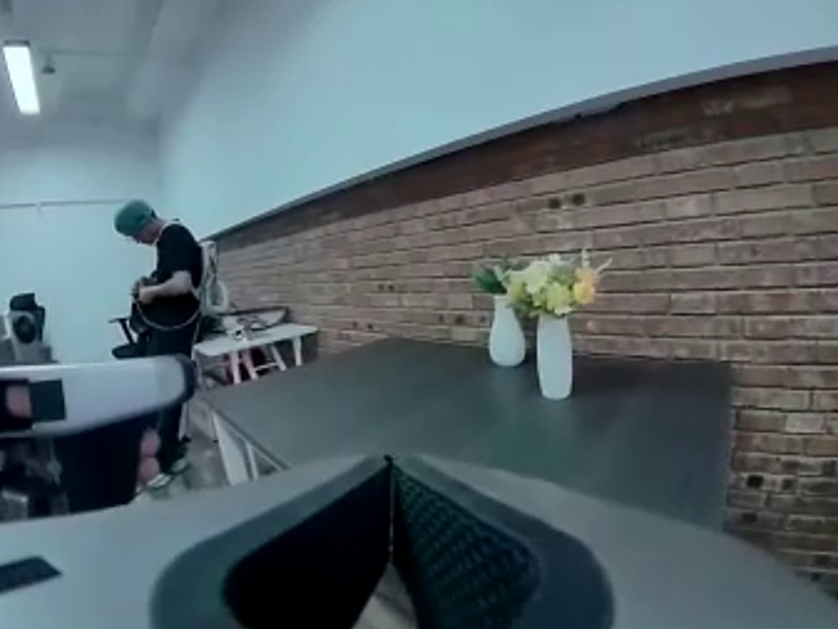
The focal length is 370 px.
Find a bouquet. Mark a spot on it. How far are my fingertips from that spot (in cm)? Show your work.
Where the fingertips would meet: at (370, 451), depth ≈ 10.7 cm
Bouquet: at (555, 284), depth ≈ 71.5 cm
Forward = object depth − fingertip depth = 71.5 − 10.7 = 60.8 cm
Right of the fingertips ≈ 33.0 cm
Down from the fingertips ≈ -3.4 cm
Straight-line distance = √(forward² + right² + down²) = √(60.8² + 33.0² + (-3.4)²) = 69.3 cm
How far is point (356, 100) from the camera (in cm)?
140.4
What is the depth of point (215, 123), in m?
2.557
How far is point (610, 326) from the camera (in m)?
0.958
